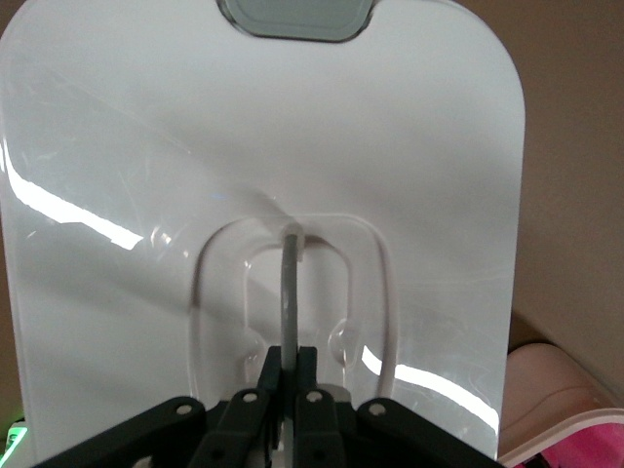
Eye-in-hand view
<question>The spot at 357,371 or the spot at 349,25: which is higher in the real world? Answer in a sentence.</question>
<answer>The one that's higher is the spot at 357,371.</answer>
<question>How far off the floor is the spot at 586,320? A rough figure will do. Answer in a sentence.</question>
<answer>Measured up from the floor, the spot at 586,320 is at 0 cm.</answer>
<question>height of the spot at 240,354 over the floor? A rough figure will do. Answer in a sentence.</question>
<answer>The spot at 240,354 is 20 cm above the floor.</answer>
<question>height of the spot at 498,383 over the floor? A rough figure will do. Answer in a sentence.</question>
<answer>The spot at 498,383 is 20 cm above the floor.</answer>
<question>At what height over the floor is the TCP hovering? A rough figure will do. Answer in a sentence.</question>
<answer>The fingertips are 24 cm off the floor.</answer>
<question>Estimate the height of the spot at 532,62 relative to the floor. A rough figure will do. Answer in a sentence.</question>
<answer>Relative to the floor, the height of the spot at 532,62 is 0 cm.</answer>
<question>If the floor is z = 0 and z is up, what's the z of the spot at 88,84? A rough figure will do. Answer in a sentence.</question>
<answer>Relative to the floor, the height of the spot at 88,84 is 18 cm.</answer>
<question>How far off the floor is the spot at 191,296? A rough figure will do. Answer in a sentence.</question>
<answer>The spot at 191,296 is 19 cm above the floor.</answer>
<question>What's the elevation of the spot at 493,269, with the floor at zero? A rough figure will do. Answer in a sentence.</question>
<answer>Relative to the floor, the height of the spot at 493,269 is 18 cm.</answer>
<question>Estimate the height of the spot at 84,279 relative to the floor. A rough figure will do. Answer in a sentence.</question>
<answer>The spot at 84,279 is 20 cm above the floor.</answer>
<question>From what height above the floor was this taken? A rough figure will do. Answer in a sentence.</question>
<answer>The lens's height over the floor is 36 cm.</answer>
